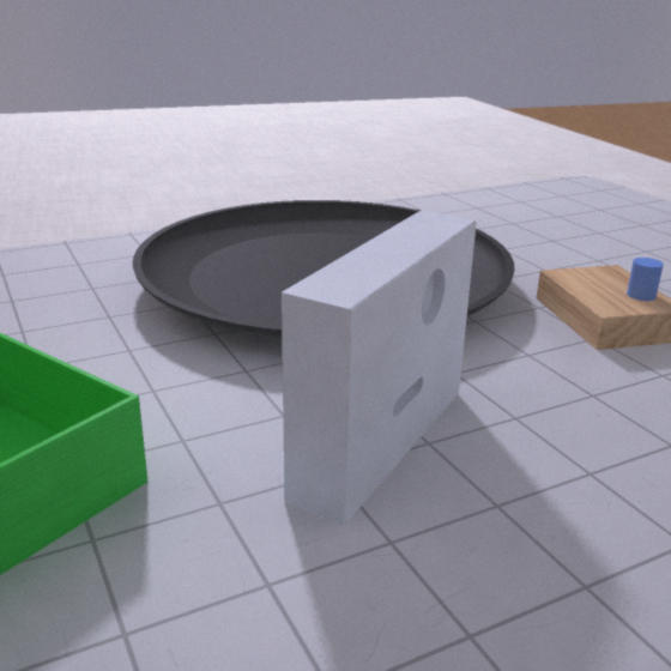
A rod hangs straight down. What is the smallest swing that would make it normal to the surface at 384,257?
about 0°

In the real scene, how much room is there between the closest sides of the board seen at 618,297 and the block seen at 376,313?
about 8.0 centimetres

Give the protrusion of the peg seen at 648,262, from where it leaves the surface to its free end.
about 1.7 centimetres

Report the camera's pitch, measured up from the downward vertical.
about 64°

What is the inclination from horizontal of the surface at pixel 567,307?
about 90°

